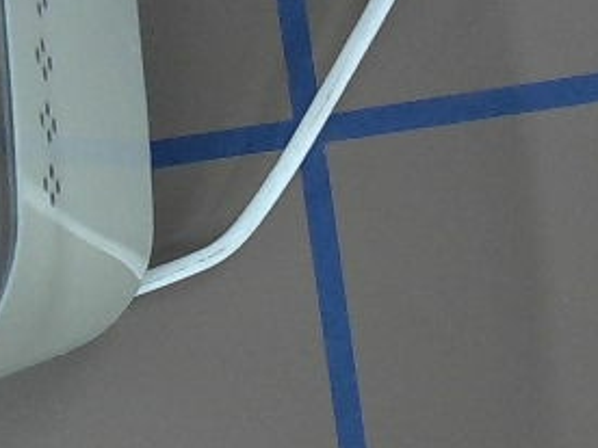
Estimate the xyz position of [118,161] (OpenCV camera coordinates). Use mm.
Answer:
(-52, -18, 290)

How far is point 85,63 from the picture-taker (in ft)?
0.851

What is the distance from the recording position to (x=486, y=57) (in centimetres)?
36.1

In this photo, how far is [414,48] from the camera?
0.362 meters

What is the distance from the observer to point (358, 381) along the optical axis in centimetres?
36.1

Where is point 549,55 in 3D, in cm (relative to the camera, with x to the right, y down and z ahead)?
(8.8, -5.9, 36.1)

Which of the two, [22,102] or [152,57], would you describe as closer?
[22,102]

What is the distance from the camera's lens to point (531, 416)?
1.176ft

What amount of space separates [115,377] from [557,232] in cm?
16.8

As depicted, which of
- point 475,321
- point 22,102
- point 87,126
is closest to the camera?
point 22,102

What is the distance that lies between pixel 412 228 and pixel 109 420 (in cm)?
13.1

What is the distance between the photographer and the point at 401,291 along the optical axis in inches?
14.22

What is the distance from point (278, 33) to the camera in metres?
0.364

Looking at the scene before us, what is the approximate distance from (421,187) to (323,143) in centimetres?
3.8

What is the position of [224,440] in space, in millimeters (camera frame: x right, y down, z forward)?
(-27, 79, 362)

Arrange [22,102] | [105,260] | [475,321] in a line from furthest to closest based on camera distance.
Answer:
[475,321]
[105,260]
[22,102]

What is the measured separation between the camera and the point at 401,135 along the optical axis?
0.362 meters

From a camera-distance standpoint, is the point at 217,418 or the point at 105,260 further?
the point at 217,418

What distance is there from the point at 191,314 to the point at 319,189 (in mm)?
65

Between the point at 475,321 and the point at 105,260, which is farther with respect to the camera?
the point at 475,321

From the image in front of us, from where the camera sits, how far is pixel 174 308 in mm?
363

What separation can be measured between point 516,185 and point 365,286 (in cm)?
6.5

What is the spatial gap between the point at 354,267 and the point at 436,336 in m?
0.039
